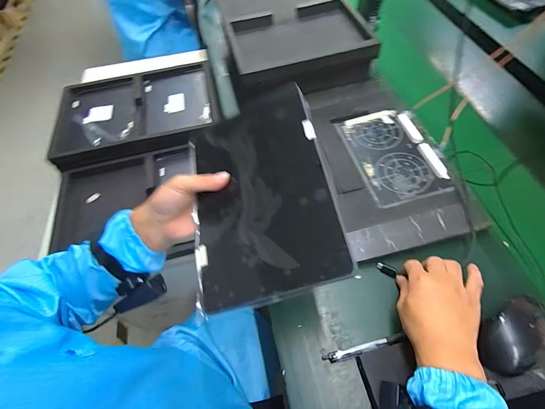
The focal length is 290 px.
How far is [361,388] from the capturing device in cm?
38.0

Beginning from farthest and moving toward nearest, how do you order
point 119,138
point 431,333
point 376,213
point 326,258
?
point 119,138 > point 376,213 > point 431,333 > point 326,258

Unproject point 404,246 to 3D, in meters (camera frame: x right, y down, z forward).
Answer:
(0.202, 0.064, 0.447)

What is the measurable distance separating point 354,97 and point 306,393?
0.544 meters

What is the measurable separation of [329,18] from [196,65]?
0.399 metres

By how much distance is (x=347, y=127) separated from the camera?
57.6 cm

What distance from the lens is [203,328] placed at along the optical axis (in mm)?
582

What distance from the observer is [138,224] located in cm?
38.0

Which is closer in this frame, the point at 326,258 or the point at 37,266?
the point at 326,258

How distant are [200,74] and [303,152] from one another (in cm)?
64.1

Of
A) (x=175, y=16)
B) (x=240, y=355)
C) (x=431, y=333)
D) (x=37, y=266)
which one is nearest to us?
(x=431, y=333)

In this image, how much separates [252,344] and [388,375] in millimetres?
295

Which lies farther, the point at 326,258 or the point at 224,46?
the point at 224,46

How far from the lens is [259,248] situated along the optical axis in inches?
12.26

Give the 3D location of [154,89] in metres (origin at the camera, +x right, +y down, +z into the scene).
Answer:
(-0.333, -0.326, 0.822)

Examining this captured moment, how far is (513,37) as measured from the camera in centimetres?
82.9

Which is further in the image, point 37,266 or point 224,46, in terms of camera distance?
point 224,46

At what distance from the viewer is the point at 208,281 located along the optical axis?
0.320 m

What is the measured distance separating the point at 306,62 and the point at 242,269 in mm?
456

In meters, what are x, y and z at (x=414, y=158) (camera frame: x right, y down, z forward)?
(0.255, -0.083, 0.523)

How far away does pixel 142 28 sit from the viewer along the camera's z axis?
1.068 m

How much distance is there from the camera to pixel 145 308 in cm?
85.3

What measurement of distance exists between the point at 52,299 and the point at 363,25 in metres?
0.762
